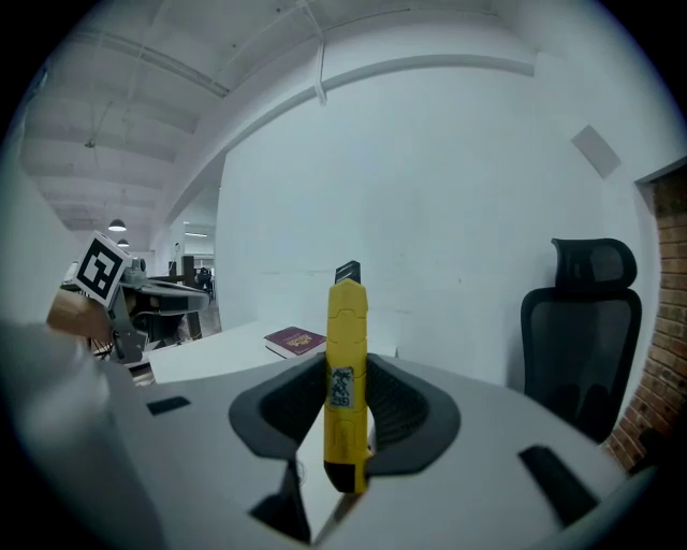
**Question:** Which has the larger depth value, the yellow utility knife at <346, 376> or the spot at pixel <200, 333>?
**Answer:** spot at pixel <200, 333>

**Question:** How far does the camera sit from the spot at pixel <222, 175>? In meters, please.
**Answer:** 1.121

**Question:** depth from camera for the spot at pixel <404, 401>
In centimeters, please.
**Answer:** 6.2

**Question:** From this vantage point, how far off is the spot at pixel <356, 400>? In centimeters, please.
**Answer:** 9.4

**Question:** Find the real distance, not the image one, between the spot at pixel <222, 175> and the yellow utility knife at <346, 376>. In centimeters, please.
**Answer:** 179.0

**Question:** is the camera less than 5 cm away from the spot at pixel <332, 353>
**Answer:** No

